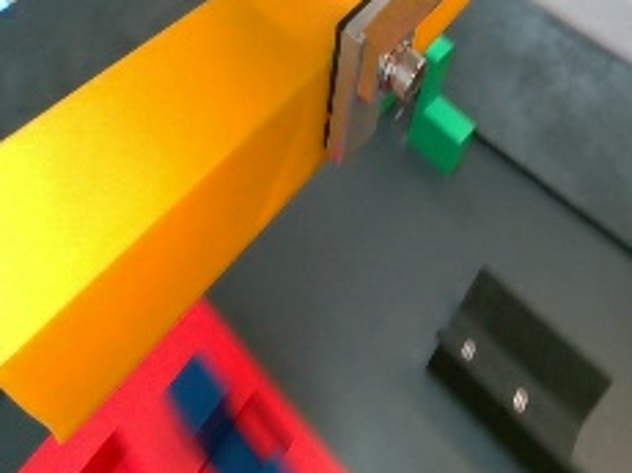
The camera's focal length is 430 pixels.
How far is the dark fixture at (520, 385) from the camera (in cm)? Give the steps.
Real size ≈ 9.1 cm
Endpoints: (484, 422), (564, 342)
Size in pixels = sqrt((564 - 484)^2 + (422 - 342)^2) = 113 px
Depth = focal length * real size / size in pixels = 430 * 9.1 / 113 = 34.6 cm
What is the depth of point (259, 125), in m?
0.118
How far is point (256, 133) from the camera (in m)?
0.118
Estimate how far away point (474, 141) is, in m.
0.529
